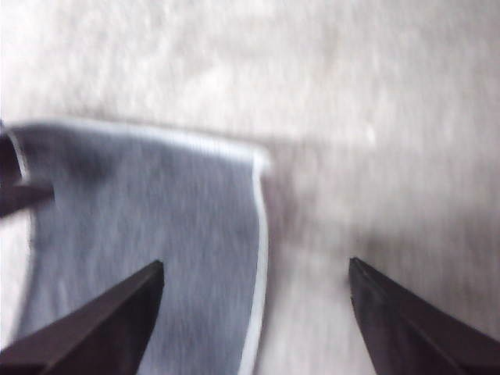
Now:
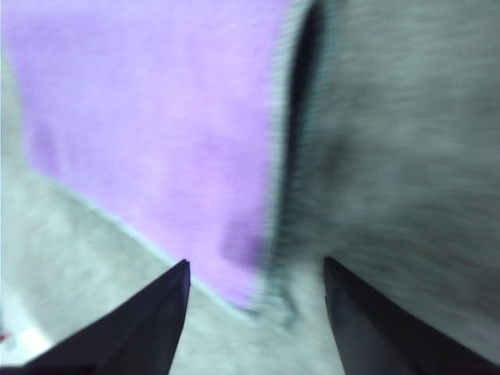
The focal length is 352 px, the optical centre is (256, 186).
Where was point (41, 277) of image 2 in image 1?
out of view
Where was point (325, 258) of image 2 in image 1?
on the gripper
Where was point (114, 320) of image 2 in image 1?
on the gripper
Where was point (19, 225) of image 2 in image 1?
out of view
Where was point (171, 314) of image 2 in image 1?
on the gripper
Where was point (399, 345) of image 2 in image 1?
on the gripper
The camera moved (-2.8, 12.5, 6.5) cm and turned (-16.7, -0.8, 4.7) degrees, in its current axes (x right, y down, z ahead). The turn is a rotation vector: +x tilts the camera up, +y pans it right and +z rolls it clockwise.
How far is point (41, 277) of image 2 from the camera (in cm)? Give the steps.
Same point in image 1: out of view, so can't triangulate
Depth by eye ≈ 31.2 cm
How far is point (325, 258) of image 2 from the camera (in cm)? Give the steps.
Same point in image 1: it moves with the camera, so can't triangulate
Depth by eye ≈ 12.4 cm
